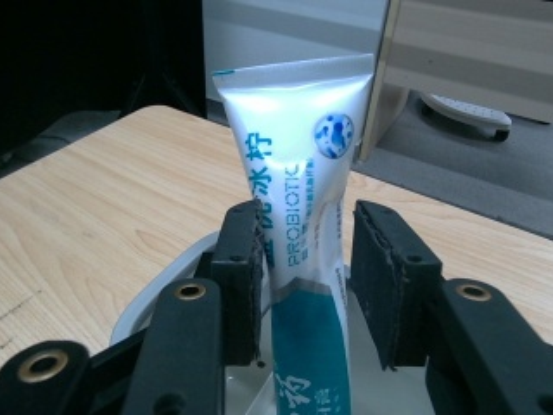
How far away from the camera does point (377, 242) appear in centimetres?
8.6

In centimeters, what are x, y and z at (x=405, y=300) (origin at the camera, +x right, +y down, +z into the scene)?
(2.6, 1.8, 7.5)

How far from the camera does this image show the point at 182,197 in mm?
347

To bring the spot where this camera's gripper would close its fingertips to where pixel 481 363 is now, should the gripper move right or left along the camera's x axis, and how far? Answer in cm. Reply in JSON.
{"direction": "right", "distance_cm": 2.1}

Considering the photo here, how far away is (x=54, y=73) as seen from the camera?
4.370ft

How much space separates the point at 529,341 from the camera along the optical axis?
5.6 cm

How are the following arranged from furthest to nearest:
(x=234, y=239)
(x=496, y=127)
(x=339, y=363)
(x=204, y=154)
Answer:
(x=496, y=127), (x=204, y=154), (x=339, y=363), (x=234, y=239)

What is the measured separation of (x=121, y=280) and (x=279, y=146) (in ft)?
0.749

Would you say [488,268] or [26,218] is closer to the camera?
[488,268]

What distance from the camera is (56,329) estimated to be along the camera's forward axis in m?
0.239

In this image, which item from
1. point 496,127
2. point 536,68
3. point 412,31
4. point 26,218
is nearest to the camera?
point 26,218

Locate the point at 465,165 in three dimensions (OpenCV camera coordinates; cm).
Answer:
(77.8, -17.4, 154.1)

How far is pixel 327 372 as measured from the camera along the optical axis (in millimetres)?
98

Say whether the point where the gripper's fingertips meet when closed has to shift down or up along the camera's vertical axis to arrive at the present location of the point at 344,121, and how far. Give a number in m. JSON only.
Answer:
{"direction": "up", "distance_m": 0.026}

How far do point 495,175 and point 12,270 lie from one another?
1627 millimetres

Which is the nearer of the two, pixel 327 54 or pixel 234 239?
pixel 234 239

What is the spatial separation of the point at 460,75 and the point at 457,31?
0.130 m

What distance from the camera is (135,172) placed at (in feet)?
1.227

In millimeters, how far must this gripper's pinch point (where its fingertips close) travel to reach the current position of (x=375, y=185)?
276

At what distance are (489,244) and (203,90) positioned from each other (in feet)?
4.653

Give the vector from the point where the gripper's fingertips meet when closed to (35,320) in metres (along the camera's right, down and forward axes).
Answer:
(-0.166, 0.067, 0.131)

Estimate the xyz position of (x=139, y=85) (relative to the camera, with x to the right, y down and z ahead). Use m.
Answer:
(-0.501, -0.444, 1.363)

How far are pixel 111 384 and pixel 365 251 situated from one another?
0.061 m

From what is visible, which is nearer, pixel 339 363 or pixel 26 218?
pixel 339 363

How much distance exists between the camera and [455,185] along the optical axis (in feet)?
4.684

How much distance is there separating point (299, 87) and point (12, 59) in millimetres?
1477

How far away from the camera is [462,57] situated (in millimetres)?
1150
